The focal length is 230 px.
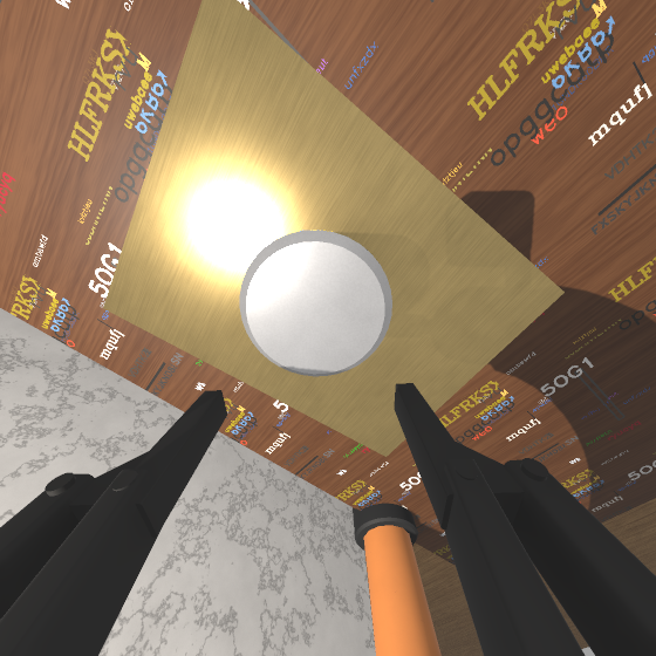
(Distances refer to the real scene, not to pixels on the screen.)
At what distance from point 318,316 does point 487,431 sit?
30.0 centimetres

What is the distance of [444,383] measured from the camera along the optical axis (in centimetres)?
25.5

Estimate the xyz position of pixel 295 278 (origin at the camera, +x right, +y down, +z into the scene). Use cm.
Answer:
(-1.3, -2.0, 9.2)

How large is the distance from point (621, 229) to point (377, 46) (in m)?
0.242

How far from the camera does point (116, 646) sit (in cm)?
29.2

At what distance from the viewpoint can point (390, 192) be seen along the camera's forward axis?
7.35 inches

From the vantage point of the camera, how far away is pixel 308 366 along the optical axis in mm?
107

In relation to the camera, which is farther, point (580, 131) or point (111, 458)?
point (111, 458)

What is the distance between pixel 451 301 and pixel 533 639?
0.220 meters

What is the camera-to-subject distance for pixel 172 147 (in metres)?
0.177

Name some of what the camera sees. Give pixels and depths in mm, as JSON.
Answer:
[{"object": "can", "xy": [315, 302], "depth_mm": 95}]

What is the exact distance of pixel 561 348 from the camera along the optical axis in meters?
0.239

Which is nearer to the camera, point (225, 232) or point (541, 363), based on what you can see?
point (225, 232)

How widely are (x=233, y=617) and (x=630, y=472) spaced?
62.0 centimetres

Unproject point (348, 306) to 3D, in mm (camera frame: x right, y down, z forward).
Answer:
(8, -9, 96)

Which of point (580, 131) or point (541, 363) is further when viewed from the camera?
point (541, 363)

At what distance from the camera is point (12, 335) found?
1.481ft

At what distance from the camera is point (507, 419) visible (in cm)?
27.5
